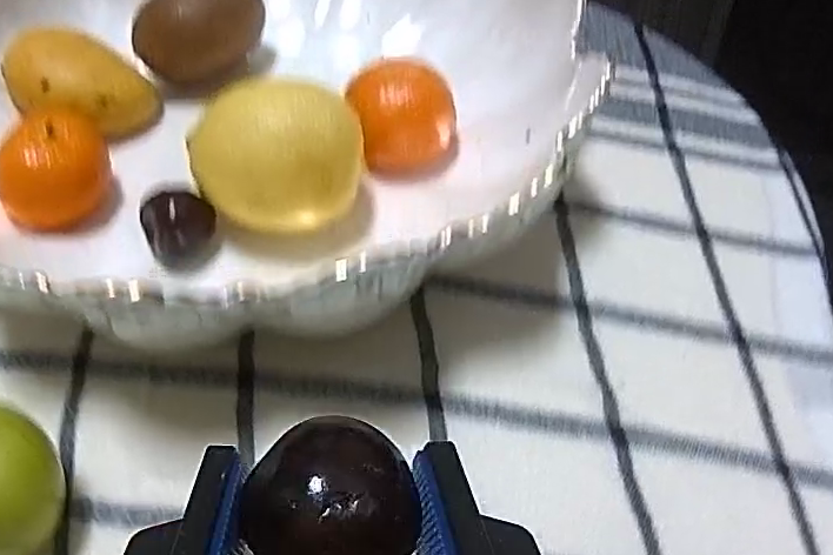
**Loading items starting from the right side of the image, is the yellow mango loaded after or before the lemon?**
after

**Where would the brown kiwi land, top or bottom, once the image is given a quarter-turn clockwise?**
top

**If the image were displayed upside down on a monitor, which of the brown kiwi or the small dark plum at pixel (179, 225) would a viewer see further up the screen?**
the small dark plum

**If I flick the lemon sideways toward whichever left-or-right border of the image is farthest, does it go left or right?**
right

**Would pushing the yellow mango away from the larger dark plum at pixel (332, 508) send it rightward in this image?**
no

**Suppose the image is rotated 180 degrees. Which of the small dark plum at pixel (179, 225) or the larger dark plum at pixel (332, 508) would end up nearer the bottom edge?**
the small dark plum

